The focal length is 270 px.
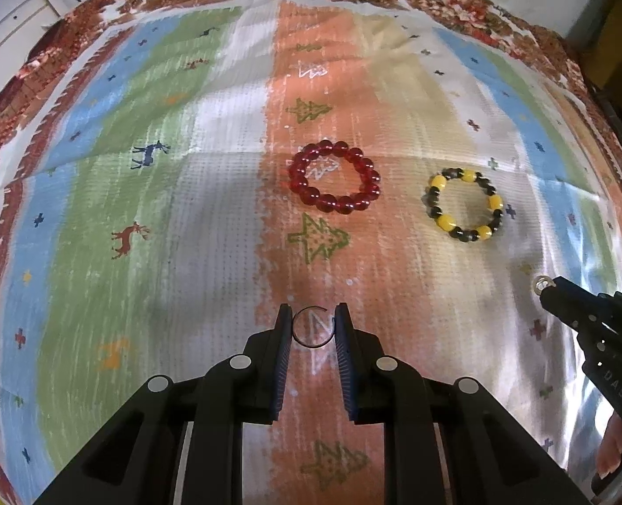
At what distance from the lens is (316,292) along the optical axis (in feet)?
0.550

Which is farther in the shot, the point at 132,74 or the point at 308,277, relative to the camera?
the point at 132,74

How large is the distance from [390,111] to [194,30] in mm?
337

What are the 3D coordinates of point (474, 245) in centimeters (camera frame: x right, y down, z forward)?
(13.4, -0.5, 19.3)

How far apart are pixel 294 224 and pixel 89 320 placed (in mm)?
166

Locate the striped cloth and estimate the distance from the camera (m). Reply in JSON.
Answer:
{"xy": [220, 230], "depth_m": 0.175}

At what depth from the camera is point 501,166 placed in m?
0.228

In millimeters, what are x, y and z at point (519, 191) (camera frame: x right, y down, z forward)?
(222, -63, 219)

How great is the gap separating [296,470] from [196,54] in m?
0.432

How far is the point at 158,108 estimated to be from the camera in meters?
0.214

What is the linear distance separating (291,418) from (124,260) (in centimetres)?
15.2

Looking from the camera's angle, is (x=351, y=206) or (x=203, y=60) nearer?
(x=351, y=206)

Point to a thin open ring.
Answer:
(313,327)

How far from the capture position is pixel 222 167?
0.639ft

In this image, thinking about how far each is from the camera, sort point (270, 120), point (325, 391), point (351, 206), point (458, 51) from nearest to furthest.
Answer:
point (325, 391) → point (351, 206) → point (270, 120) → point (458, 51)

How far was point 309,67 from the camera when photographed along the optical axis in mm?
254

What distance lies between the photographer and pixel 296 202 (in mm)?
190

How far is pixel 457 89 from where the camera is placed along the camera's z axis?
0.895ft

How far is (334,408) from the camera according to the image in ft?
0.465
